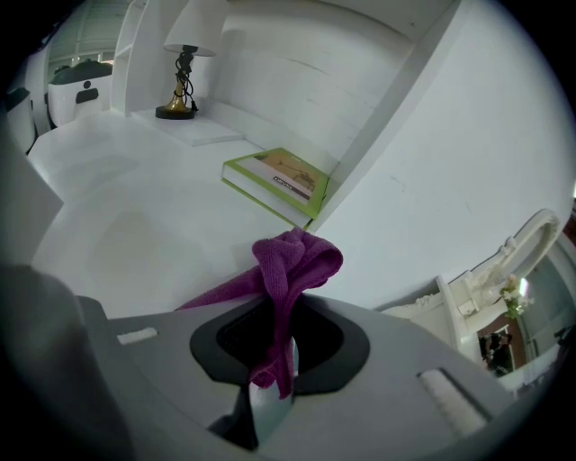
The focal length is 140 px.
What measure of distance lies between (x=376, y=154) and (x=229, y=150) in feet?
0.961

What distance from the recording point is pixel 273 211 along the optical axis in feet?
0.660

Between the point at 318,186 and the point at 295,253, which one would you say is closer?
the point at 295,253

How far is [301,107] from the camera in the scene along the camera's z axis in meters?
0.300

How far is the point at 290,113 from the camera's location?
319mm

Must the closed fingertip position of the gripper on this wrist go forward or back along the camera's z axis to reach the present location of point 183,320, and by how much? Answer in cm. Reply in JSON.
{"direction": "back", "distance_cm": 5.4}

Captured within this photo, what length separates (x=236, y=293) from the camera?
0.101 meters

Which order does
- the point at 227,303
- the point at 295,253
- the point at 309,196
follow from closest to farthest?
the point at 227,303
the point at 295,253
the point at 309,196

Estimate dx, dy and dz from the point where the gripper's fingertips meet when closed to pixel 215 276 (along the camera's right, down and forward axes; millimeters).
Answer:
(-58, -6, 7)

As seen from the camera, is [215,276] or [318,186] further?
[318,186]

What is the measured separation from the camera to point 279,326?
0.295 ft

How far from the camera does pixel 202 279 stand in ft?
0.348

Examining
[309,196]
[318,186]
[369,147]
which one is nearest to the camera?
[369,147]

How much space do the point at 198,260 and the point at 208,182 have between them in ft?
0.419

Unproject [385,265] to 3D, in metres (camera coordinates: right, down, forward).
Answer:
(0.414, 0.163, 0.483)

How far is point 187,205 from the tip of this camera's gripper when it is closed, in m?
0.144

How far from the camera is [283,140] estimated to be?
13.87 inches

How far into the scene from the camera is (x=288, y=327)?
9.1 cm

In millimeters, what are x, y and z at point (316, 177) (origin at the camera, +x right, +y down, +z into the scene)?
(70, -112, 303)

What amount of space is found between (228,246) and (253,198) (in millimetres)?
89

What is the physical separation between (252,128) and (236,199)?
1.012ft

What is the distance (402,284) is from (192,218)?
2.696 feet

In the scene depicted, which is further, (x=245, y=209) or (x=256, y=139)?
(x=256, y=139)

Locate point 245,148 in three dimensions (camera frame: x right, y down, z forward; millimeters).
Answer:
(-109, -207, 325)

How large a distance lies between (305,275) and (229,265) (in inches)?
2.95

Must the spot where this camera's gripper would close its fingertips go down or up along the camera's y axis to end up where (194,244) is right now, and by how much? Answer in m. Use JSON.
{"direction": "up", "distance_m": 0.034}

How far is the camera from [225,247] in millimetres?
136
